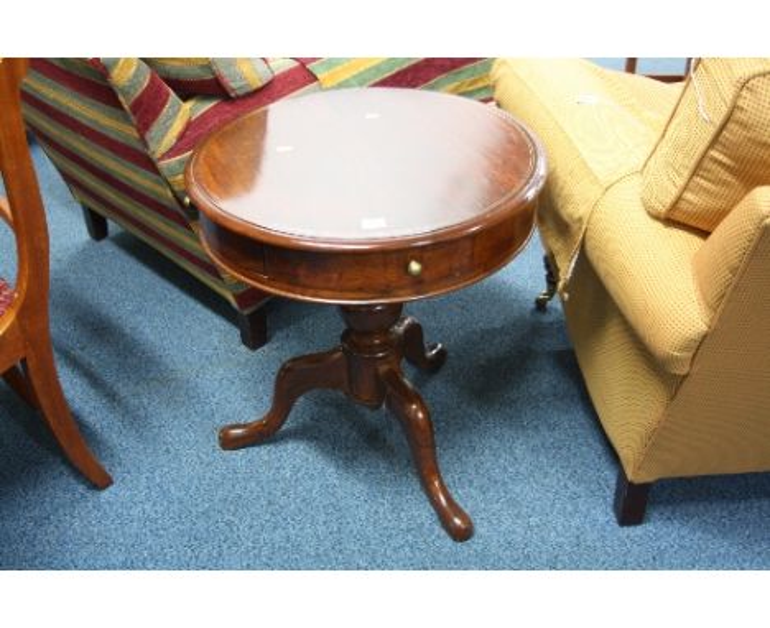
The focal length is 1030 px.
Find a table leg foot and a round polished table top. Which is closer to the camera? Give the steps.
Table leg foot: pixel (425, 452), depth ~ 193.1 cm
Round polished table top: pixel (366, 168), depth ~ 169.0 cm
Comparison: 169.0 < 193.1
Closer to the camera: round polished table top
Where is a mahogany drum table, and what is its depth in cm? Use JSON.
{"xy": [367, 234], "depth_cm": 153.9}
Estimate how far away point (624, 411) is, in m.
1.831
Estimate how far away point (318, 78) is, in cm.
227.4
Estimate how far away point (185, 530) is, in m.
1.940
